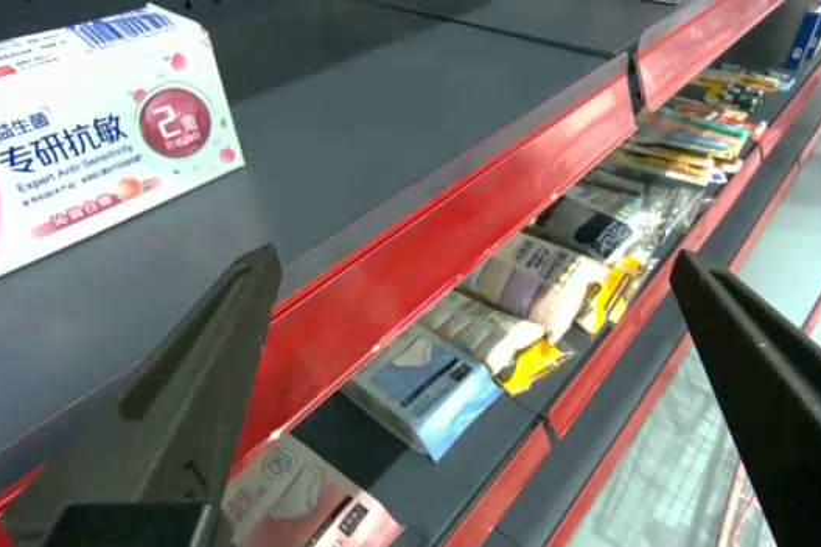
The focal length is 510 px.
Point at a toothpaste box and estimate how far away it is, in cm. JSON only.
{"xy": [90, 126], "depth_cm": 19.1}
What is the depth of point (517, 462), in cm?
59.2
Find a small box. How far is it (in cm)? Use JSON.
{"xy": [426, 389], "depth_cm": 59.4}
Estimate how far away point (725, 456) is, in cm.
111.7
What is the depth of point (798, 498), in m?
0.083
